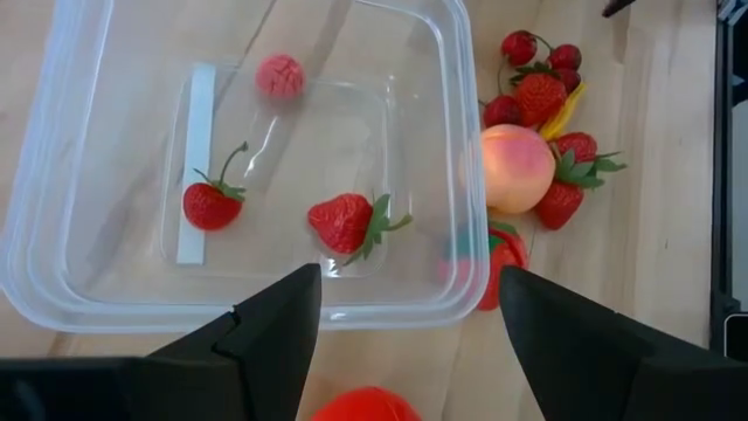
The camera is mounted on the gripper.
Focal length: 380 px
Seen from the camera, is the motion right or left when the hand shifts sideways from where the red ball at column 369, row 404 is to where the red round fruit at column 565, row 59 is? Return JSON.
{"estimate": "right"}
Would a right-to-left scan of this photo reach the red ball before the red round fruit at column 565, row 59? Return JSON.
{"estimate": "no"}
